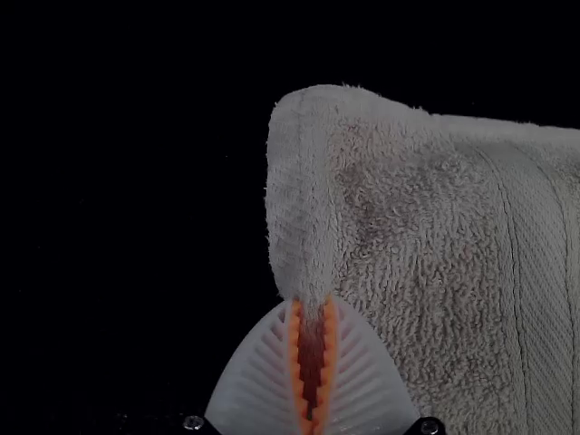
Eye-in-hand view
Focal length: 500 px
From where this photo was taken, how far away is the surface at (471,117)? A rough figure will do.
18 cm
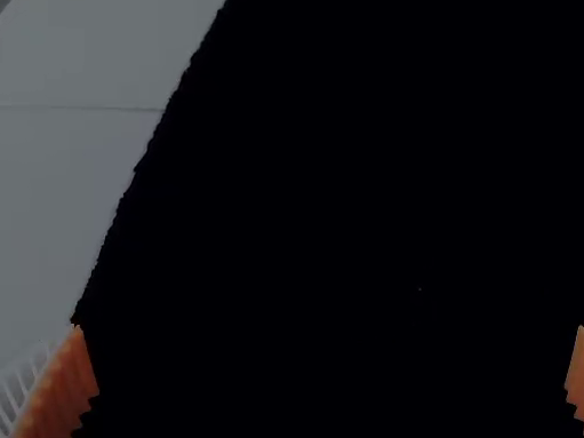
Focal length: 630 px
From where this photo was taken, how far away is the surface at (53,42)? A rough figure will do.
38 cm
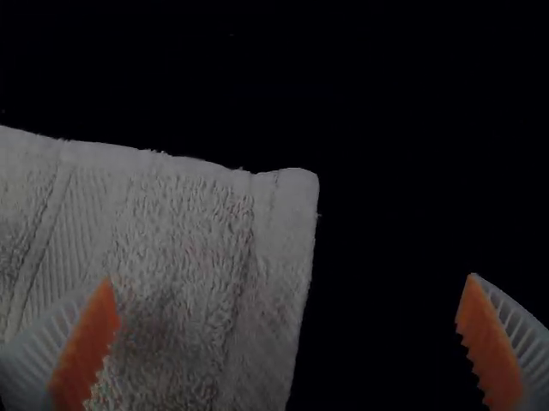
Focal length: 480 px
From where this photo was taken, how far away is the surface at (99,192)? A rough figure will do.
14 cm
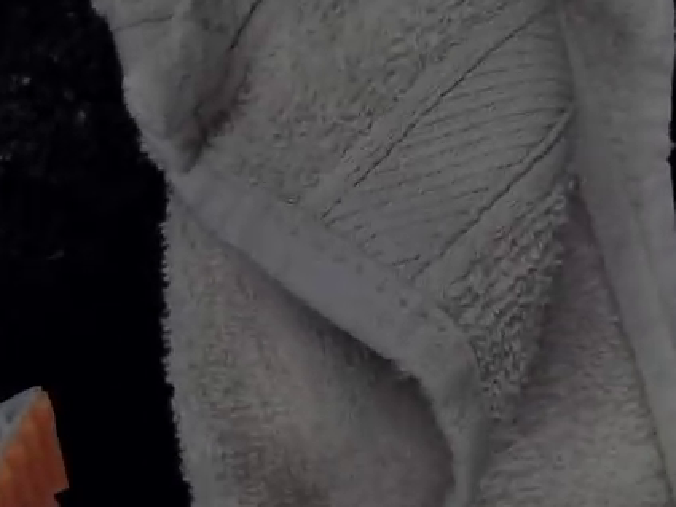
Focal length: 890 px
From where this photo was taken, how far away is the surface at (603,145)? A rough figure will do.
19 cm
